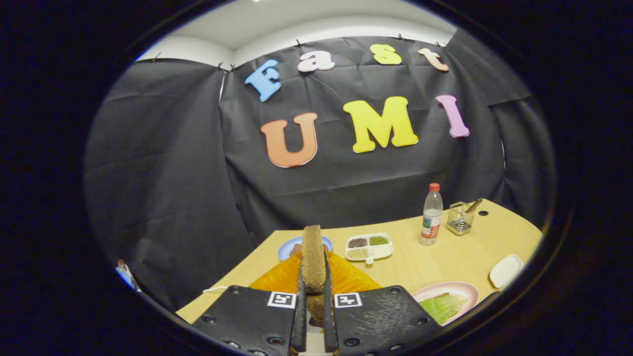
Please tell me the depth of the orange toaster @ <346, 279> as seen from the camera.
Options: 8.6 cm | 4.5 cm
8.6 cm
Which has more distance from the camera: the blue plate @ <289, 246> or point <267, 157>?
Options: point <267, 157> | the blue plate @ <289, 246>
point <267, 157>
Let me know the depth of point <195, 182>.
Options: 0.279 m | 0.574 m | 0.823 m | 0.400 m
0.574 m
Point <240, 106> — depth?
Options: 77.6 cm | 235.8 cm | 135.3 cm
77.6 cm
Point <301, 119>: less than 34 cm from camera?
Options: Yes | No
No
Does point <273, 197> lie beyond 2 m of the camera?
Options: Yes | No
No
